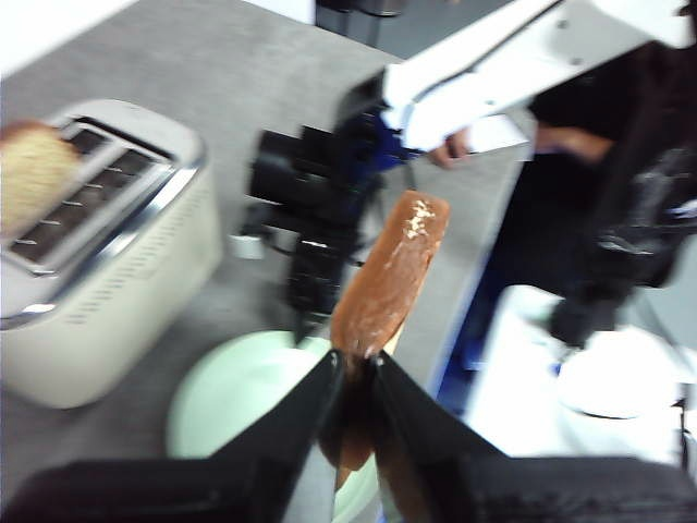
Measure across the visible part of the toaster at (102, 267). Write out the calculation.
Actual size ≈ 29.6 cm
Endpoints: (52, 406), (158, 114)
Size in the image = √((158 − 52)² + (406 − 114)²) = 311 px
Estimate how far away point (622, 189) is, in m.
0.478
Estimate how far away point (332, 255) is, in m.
0.445
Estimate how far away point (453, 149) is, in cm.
78.1
